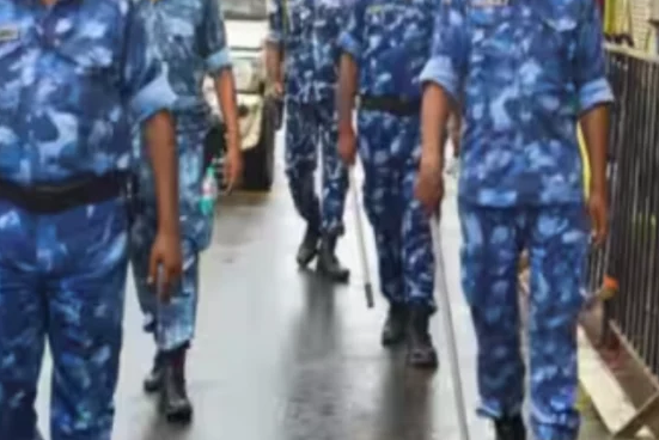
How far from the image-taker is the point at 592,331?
366 inches

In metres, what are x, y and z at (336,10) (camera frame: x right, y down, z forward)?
(0.04, -1.20, 11.15)

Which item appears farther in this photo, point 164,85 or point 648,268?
point 648,268

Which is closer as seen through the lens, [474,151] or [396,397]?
[474,151]

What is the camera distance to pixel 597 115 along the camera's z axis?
620cm

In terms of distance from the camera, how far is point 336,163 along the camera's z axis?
434 inches

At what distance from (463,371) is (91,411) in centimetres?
332

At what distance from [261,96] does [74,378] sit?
10.7 meters

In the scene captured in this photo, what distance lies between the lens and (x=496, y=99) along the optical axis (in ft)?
20.3

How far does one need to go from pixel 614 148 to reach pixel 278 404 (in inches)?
81.6

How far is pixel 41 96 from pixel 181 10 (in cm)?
264

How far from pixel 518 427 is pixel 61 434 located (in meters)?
1.69

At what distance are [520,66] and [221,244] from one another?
6.88m

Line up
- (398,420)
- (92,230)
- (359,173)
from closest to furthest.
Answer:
(92,230)
(398,420)
(359,173)

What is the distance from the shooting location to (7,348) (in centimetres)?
542

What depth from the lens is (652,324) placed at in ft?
25.4

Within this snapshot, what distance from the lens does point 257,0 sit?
18.0 meters

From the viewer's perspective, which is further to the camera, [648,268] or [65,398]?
[648,268]

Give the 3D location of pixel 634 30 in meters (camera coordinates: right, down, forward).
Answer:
(3.51, -2.18, 22.34)

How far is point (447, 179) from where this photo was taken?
16.4 metres

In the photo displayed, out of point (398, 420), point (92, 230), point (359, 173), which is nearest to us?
point (92, 230)

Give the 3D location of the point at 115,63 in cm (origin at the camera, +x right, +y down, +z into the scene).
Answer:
(-59, -43, 538)

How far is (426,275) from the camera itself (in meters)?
8.78
